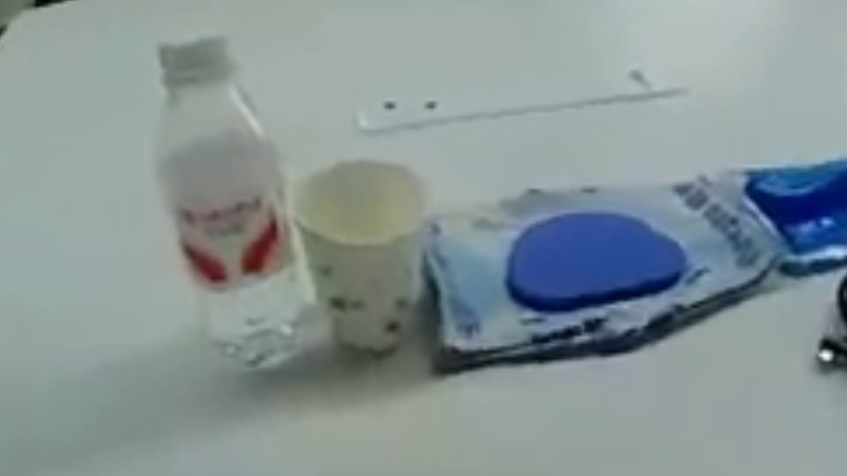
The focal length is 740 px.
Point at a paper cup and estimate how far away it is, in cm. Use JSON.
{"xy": [362, 253], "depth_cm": 32.8}
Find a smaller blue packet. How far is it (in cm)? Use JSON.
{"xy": [827, 201], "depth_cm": 47.7}
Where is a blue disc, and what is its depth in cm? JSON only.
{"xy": [589, 264], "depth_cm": 42.3}
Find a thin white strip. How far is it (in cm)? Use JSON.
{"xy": [519, 103], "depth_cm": 60.7}
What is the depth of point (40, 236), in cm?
45.5
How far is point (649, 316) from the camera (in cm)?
39.4
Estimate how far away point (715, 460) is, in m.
0.33
